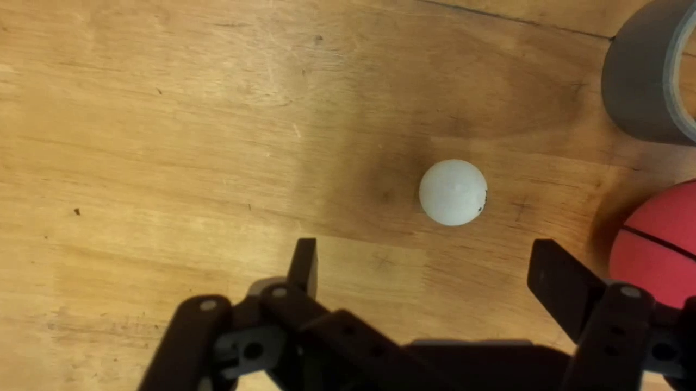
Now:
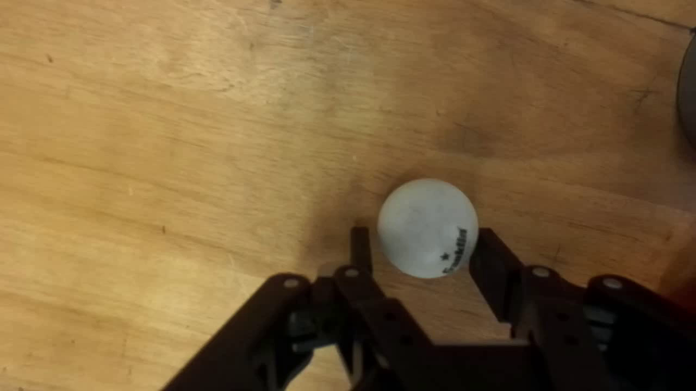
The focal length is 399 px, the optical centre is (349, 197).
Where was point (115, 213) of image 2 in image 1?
[214, 198]
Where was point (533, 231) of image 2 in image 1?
[506, 187]
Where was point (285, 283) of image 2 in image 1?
on the gripper
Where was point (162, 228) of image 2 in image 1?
[248, 205]
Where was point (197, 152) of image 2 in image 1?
[269, 150]
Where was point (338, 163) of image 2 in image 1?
[369, 150]
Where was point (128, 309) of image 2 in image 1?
[228, 264]
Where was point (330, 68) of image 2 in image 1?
[360, 83]
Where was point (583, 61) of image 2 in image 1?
[536, 66]
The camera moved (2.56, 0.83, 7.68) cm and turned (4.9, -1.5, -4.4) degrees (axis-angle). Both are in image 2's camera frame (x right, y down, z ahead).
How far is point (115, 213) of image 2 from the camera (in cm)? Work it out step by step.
Same point in image 1: (214, 198)
Lens distortion: small
Without the rotation = (214, 198) rotated by (-4.9, 1.5, 4.4) degrees = (224, 222)
Disparity in x = 224 - 115 = 109 px
Pixels from centre = 224 - 349 = -125 px
Depth = (focal length × move right - pixels from centre × move ahead) / disparity = (399 × 2.56 - (-125) × 7.68) / 109 = (1021.44 - (-960)) / 109 = 1981.44 / 109 = 18.2 cm
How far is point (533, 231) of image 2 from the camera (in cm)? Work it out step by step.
Same point in image 1: (506, 187)
Lens distortion: small
Without the rotation = (506, 187) rotated by (-4.9, 1.5, 4.4) degrees = (518, 234)
Disparity in x = 518 - 533 = -15 px
Pixels from centre = 518 - 349 = 169 px
Depth = (focal length × move right - pixels from centre × move ahead) / disparity = (399 × 2.56 - 169 × 7.68) / (-15) = (1021.44 - 1297.92) / (-15) = -276.48 / (-15) = 18.4 cm
